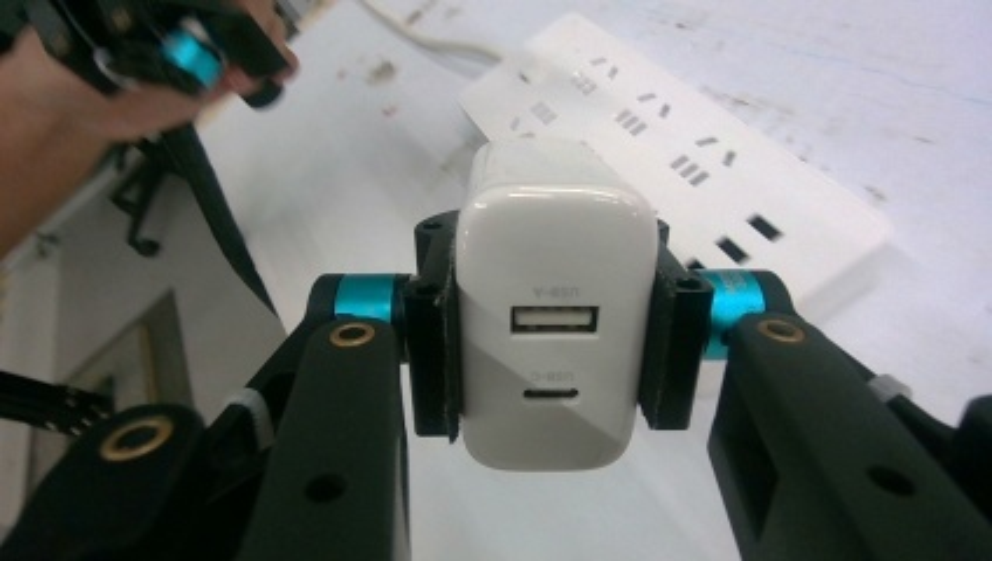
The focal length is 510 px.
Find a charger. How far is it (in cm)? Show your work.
Position in the image: (555, 239)
Endpoints: (458, 295), (646, 319)
Apparent size = sqrt((646 - 458)**2 + (319 - 295)**2) = 190 px
Actual size ~ 3.4 cm
Depth = focal length * actual size / apparent size = 510 * 3.4 / 190 = 9.1 cm
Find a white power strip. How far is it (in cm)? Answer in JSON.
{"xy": [756, 213], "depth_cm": 18.9}
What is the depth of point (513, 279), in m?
0.09
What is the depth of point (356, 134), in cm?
38.4
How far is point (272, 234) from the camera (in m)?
0.37
